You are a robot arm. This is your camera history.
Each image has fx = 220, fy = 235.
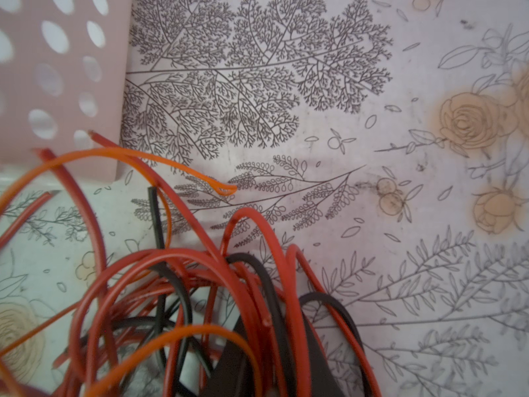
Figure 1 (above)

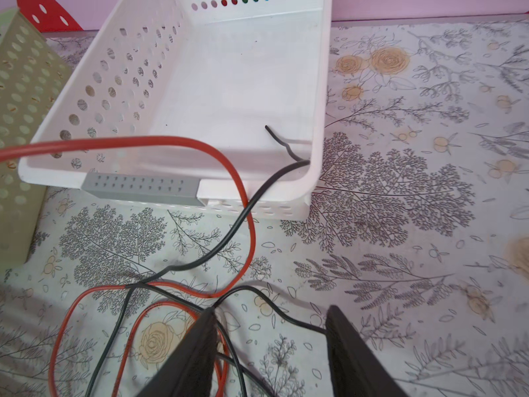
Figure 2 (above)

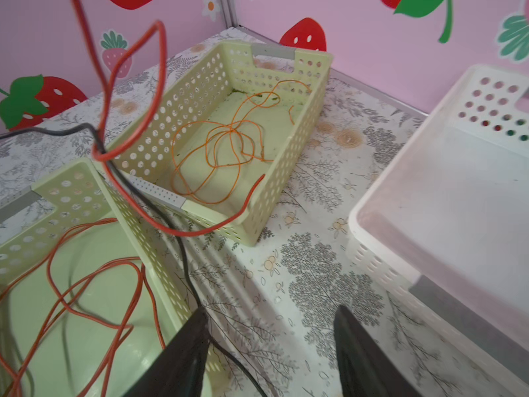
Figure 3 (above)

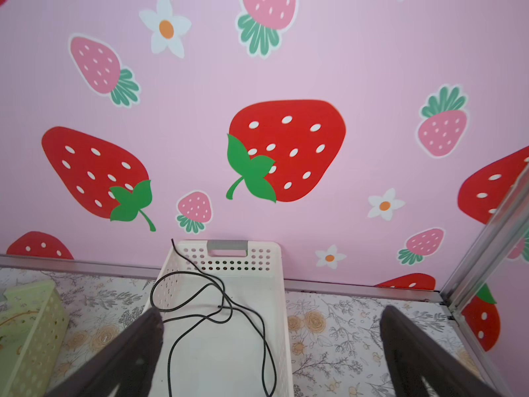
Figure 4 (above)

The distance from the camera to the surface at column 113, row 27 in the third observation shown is 51 cm.
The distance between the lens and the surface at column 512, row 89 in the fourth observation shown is 28 cm.
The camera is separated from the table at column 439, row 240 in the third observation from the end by 16 cm.
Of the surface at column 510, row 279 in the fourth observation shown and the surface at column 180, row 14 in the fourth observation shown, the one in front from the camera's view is the surface at column 180, row 14 in the fourth observation shown.
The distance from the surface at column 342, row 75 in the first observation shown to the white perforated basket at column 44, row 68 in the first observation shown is 12 cm.
